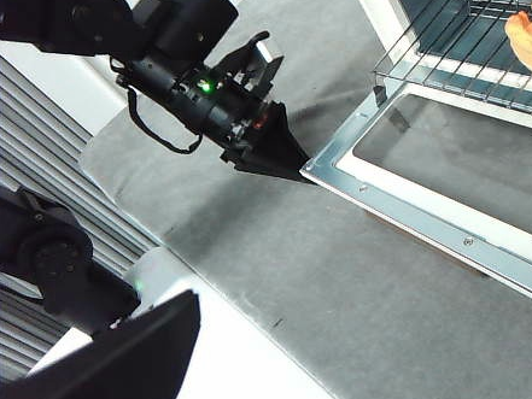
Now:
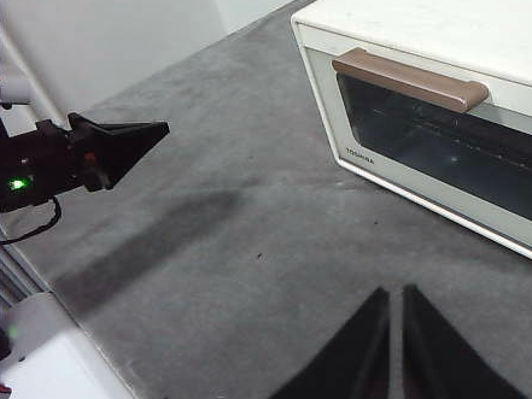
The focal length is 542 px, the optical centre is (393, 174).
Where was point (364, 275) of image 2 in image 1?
[443, 179]
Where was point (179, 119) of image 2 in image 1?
hidden
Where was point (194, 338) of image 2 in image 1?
[295, 263]
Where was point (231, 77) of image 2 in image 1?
[281, 14]
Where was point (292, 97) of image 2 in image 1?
[343, 19]
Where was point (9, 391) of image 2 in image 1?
hidden
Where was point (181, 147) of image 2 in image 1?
hidden
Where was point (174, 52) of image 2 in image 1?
hidden
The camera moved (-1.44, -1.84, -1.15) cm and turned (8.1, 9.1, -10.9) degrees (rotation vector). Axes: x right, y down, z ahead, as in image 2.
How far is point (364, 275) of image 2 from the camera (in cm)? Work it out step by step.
In image 1: (443, 179)
Lens distortion: small
With the camera's turn undone = (443, 179) rotated by (-8.1, -9.1, 10.9) degrees = (348, 257)
Parallax in y = 257 - 275 = -18 px
Pixels from centre = 257 - 174 = 83 px
Depth = (focal length × move down - pixels from centre × move ahead) / parallax = (542 × (-1.84) - 83 × (-1.15)) / (-18) = (-997.28 - (-95.45)) / (-18) = -901.83 / (-18) = 50.1 cm
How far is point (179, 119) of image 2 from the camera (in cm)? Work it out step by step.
In image 1: hidden, so can't triangulate
Depth by eye ≈ 78.4 cm
